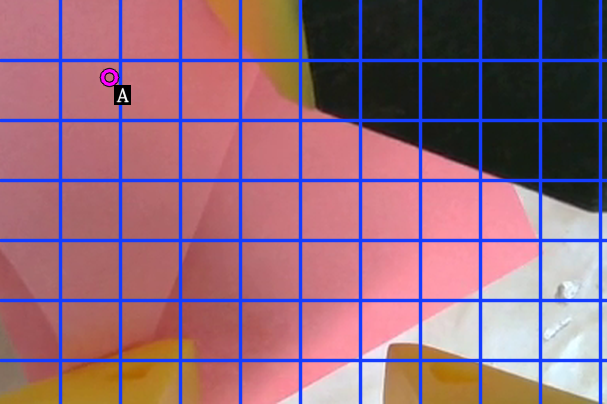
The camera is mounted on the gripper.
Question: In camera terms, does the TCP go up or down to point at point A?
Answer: up

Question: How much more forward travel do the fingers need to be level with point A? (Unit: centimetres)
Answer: 2.3 cm

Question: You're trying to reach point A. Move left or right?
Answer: left

